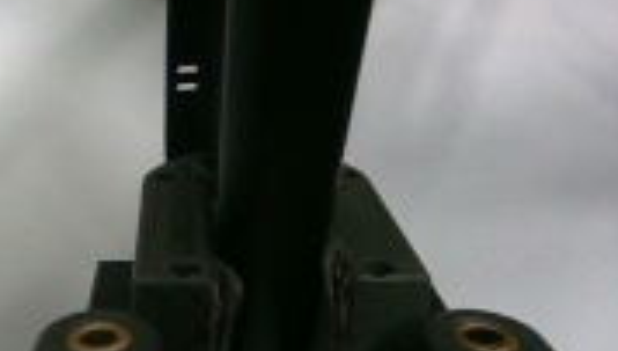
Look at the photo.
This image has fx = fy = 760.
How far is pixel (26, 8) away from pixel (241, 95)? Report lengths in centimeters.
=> 25.6cm
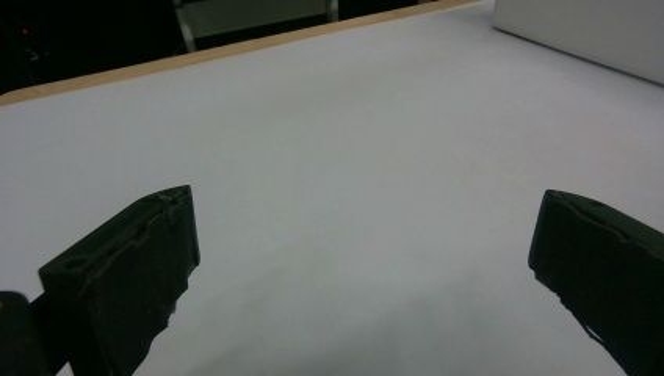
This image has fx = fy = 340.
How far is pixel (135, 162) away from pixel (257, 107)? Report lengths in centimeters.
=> 11.3cm
